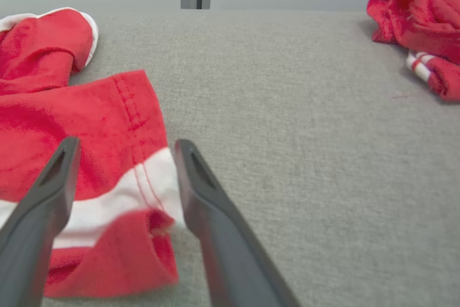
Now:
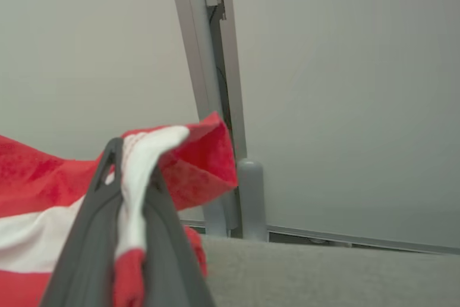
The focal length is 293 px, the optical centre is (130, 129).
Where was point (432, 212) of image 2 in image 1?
hidden
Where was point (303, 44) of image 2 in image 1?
out of view
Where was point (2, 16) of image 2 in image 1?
out of view
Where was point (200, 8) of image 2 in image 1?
out of view
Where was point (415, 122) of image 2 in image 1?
out of view
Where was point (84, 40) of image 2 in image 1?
out of view
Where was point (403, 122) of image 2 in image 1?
out of view
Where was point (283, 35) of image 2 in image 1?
out of view
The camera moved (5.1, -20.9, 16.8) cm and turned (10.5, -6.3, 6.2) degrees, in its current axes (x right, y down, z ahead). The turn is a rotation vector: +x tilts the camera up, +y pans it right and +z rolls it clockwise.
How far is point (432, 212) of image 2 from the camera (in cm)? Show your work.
In image 1: hidden, so can't triangulate
Depth by eye ≈ 42.1 cm
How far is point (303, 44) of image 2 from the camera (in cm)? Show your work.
In image 1: out of view, so can't triangulate
Depth by eye ≈ 36.6 cm
